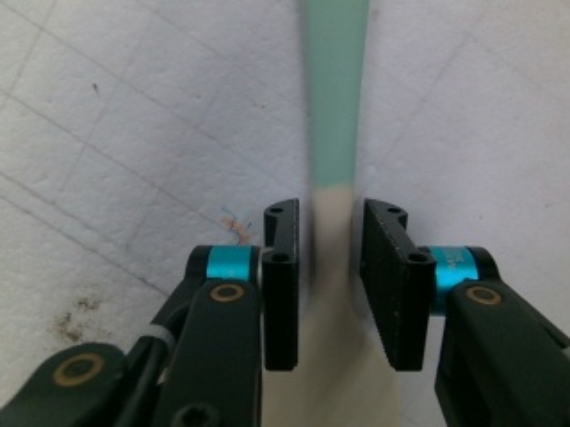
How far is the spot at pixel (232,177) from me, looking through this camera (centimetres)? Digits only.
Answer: 10.6
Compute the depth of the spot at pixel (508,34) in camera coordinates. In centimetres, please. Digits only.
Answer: 9.8
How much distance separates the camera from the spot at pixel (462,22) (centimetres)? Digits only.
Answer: 9.8
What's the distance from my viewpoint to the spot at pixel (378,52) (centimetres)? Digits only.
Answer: 9.9
